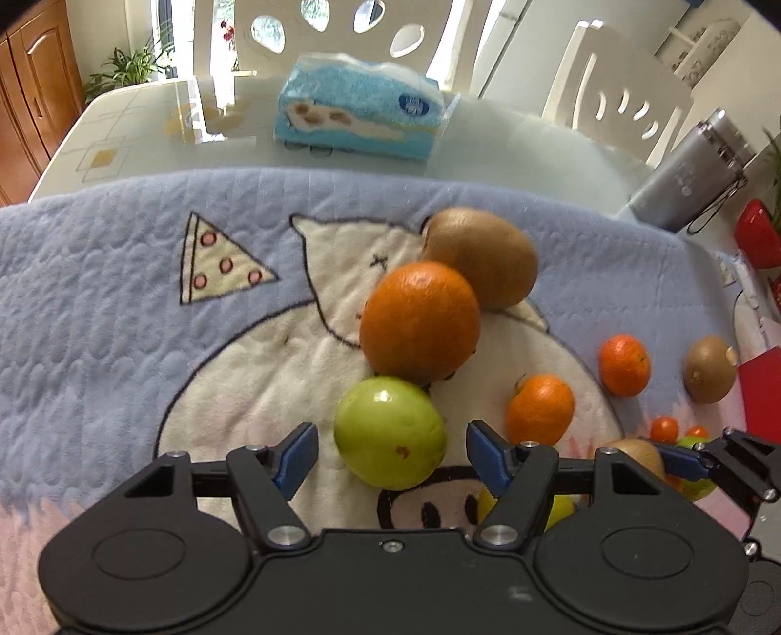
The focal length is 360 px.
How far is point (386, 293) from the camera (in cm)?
15.0
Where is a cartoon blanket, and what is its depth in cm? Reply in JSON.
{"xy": [107, 303], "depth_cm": 15.1}
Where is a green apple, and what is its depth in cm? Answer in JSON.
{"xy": [390, 432], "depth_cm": 13.1}
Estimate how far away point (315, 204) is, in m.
0.200
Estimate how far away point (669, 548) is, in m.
0.044
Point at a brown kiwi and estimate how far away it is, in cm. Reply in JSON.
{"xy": [481, 257], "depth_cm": 17.7}
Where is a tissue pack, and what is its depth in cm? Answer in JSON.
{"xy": [361, 116], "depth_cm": 24.0}
